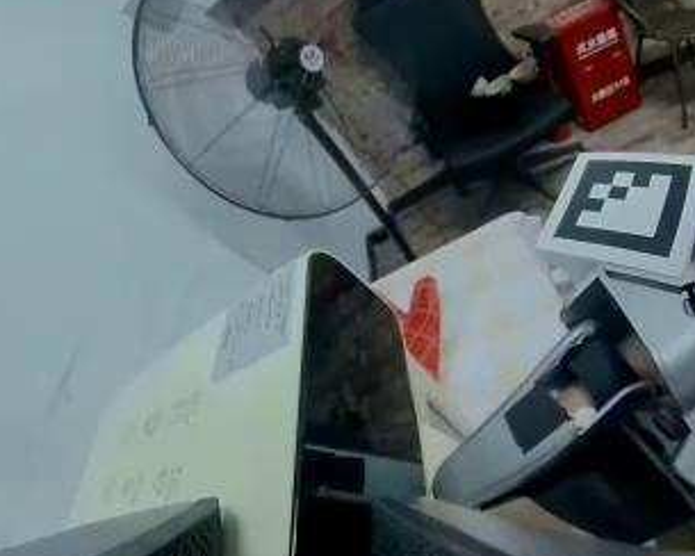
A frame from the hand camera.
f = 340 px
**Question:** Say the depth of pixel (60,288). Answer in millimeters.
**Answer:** Estimated at 462 mm.

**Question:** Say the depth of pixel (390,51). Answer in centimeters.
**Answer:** Depth: 145 cm.

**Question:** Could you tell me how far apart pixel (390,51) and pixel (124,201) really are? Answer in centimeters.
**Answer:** About 134 cm.

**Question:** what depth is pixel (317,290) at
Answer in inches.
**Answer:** Depth: 5 in.

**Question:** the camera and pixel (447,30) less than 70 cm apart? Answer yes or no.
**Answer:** no

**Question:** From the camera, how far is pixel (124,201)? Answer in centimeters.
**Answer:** Estimated at 67 cm.

